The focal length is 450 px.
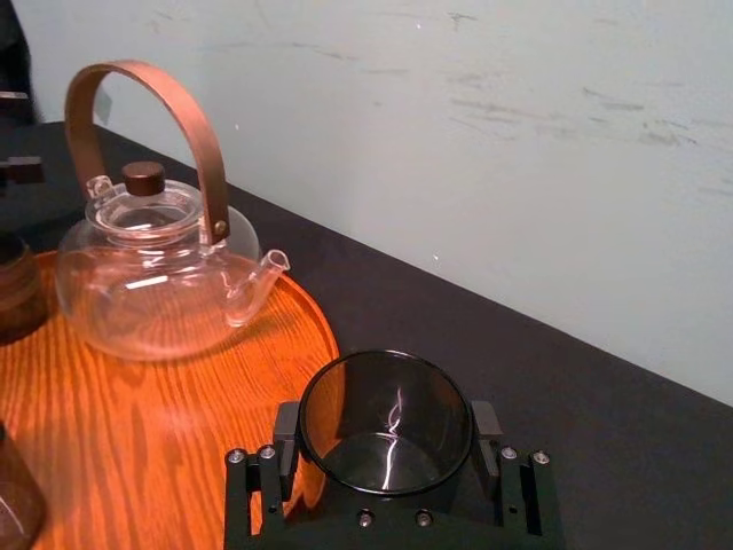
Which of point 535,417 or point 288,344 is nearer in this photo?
point 535,417

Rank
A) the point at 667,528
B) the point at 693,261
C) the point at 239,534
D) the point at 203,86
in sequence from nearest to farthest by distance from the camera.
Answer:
the point at 239,534
the point at 667,528
the point at 693,261
the point at 203,86

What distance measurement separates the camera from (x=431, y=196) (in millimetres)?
425

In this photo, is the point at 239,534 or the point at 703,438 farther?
the point at 703,438

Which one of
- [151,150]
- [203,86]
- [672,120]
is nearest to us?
[672,120]

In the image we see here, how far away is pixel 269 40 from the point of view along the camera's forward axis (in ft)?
1.54

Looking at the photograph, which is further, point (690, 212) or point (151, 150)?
point (151, 150)

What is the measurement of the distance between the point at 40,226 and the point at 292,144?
11.04 inches

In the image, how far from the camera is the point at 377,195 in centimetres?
46.4

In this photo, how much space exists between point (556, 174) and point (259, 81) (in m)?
0.34

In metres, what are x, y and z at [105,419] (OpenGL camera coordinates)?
(-0.162, -0.085, -0.275)

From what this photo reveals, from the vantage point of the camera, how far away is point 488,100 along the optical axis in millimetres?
357

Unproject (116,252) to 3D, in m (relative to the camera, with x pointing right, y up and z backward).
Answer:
(-0.163, 0.019, -0.288)

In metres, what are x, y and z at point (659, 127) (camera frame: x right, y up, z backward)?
(0.193, 0.102, -0.297)

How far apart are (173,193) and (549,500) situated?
0.29m

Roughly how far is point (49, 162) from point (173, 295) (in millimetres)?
486

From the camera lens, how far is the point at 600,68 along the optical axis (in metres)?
0.30

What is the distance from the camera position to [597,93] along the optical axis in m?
0.31

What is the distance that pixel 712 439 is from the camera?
11.84 inches

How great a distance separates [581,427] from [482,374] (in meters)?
0.07

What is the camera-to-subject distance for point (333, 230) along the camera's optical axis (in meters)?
0.52

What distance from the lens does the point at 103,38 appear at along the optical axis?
2.166 ft

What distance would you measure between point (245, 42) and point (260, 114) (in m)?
0.07
